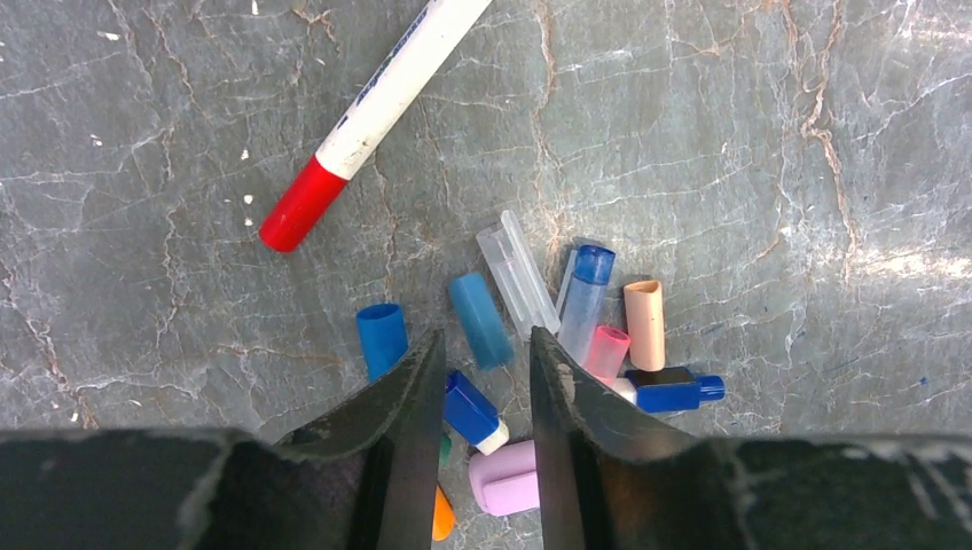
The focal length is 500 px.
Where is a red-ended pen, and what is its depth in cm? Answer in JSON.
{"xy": [291, 228], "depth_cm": 14.9}
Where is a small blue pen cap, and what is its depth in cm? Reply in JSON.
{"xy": [595, 258], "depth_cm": 15.9}
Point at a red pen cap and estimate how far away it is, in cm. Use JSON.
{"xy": [315, 189], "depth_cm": 14.5}
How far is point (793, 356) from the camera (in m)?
0.188
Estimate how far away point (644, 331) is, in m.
0.169
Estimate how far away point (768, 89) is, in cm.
15.8
